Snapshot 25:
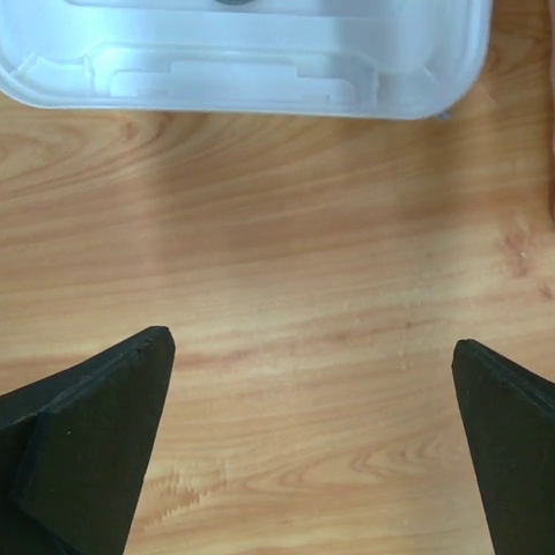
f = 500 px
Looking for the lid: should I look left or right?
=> right
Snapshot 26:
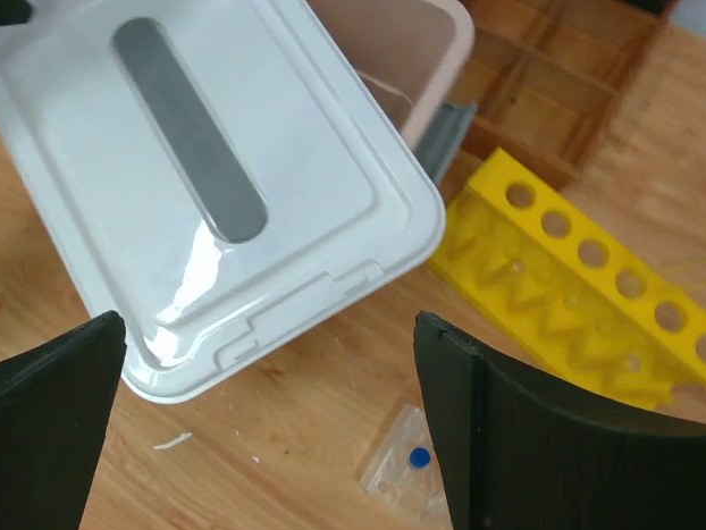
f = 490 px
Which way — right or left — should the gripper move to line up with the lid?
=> left
